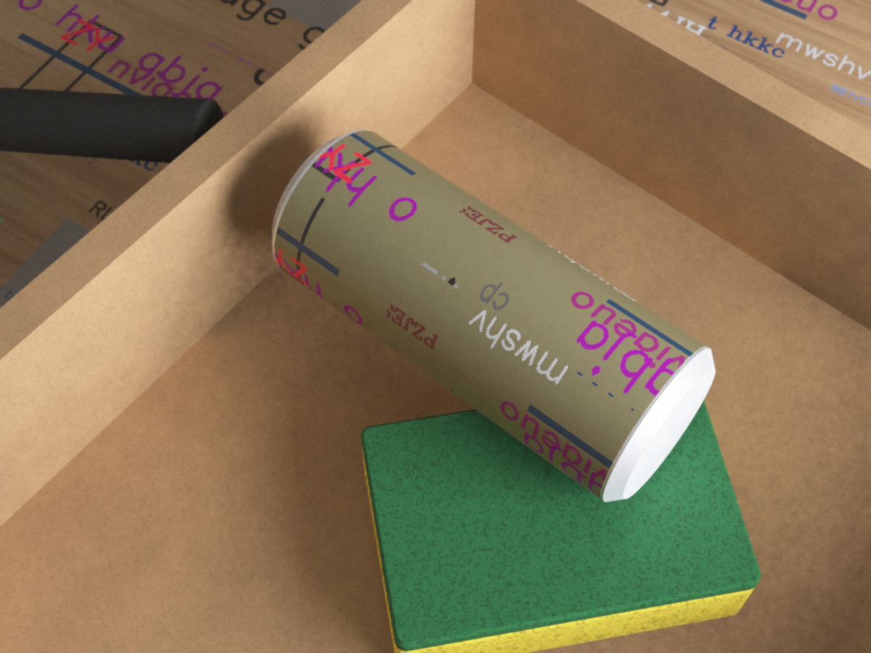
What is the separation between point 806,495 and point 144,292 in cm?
22.3

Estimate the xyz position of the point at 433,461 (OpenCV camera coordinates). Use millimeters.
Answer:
(-1, 41, 376)

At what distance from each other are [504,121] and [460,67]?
0.027 m

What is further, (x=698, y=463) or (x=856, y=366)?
(x=856, y=366)

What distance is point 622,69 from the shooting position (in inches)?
16.82

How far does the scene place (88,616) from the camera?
1.257 ft

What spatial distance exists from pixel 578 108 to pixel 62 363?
0.208 meters

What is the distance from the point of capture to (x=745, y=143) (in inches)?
16.21

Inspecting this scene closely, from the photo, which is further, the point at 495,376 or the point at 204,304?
the point at 204,304

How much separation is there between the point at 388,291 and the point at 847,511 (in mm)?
169

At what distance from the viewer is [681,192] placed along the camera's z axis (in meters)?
0.453

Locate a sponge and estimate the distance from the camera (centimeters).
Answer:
[545,540], 36.3 centimeters

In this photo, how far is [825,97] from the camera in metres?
0.495

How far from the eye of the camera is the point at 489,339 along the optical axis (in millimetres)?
345

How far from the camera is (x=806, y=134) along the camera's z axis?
0.390 m

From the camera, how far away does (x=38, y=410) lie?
377 millimetres

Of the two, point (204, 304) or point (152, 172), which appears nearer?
point (204, 304)

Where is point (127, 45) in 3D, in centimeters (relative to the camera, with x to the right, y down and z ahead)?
(-12.7, -11.6, 50.8)
